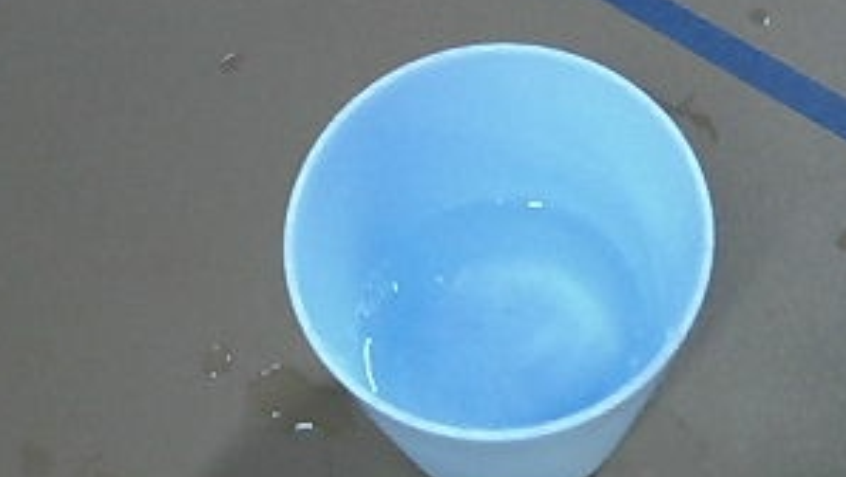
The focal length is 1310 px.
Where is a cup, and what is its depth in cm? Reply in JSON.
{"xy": [498, 217], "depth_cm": 30.1}
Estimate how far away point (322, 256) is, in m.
0.26
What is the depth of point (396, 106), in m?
0.26
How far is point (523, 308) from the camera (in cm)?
30.9
